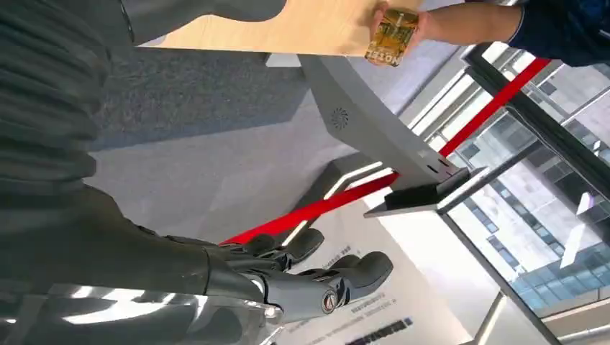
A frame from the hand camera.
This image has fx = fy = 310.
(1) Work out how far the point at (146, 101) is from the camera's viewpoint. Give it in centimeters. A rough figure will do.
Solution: 136 cm
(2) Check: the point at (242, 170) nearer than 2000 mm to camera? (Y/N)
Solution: N
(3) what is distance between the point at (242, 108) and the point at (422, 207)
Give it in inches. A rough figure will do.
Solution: 47 in
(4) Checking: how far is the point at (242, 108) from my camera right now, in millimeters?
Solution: 1803 mm
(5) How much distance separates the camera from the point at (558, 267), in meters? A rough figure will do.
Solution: 3.41 m
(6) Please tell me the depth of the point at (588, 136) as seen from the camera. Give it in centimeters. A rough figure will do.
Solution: 322 cm
